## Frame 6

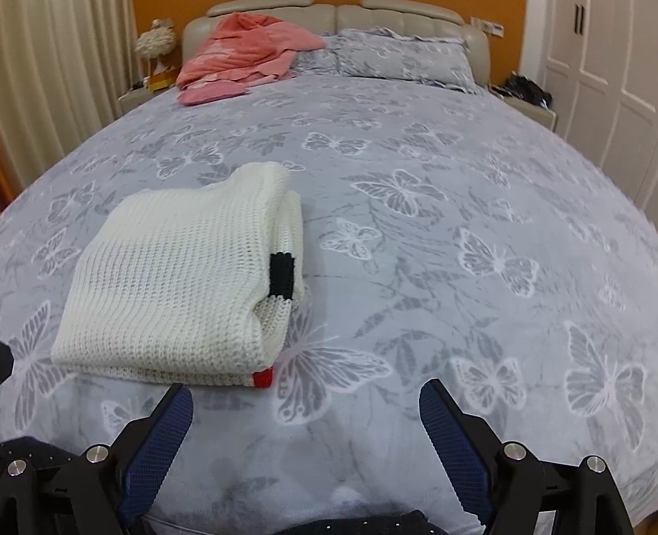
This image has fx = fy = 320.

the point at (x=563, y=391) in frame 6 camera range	22.2 centimetres
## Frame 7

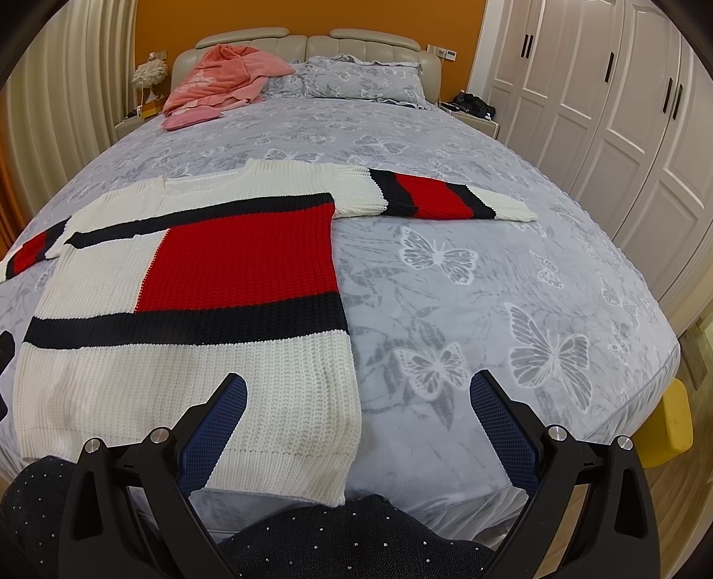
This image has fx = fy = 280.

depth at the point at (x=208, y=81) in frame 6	117.9 centimetres
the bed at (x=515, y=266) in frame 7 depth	36.6 centimetres
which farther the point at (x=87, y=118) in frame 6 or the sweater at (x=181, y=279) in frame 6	the point at (x=87, y=118) in frame 6
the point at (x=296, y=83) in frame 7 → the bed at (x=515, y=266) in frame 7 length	144.3 centimetres
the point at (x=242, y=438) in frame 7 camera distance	17.6 centimetres
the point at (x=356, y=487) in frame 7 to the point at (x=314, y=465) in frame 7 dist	3.7 centimetres
